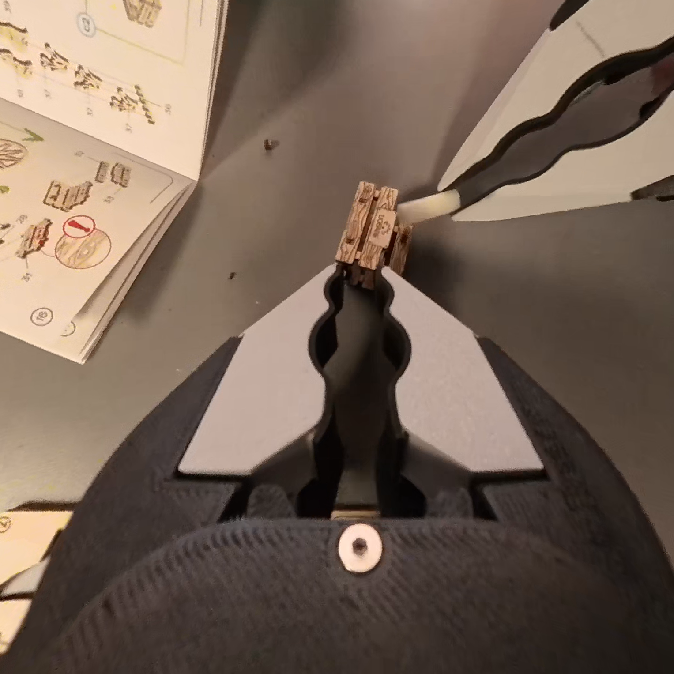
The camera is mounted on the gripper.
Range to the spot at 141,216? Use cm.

It's about 14.6 cm away.

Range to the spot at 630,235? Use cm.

It's about 16.4 cm away.

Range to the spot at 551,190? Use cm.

It's about 12.1 cm away.

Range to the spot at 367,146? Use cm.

It's about 16.7 cm away.

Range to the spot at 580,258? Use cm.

It's about 16.1 cm away.

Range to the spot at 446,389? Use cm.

It's about 8.0 cm away.

